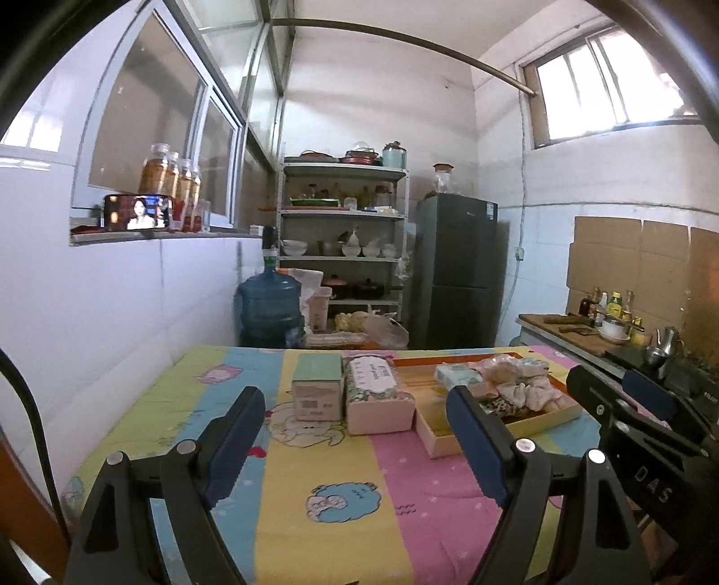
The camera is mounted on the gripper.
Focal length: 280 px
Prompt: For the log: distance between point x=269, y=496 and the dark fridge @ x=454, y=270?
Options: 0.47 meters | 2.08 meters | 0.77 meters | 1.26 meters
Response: 2.08 meters

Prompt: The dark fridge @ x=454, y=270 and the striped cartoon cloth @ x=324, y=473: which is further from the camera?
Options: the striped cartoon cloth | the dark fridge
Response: the dark fridge

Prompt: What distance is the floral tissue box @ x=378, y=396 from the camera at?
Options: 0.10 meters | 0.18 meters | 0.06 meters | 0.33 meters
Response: 0.33 meters

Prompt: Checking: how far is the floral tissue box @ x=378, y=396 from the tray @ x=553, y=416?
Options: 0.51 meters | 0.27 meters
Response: 0.27 meters

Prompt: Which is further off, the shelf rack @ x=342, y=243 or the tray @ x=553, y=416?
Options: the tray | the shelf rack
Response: the shelf rack

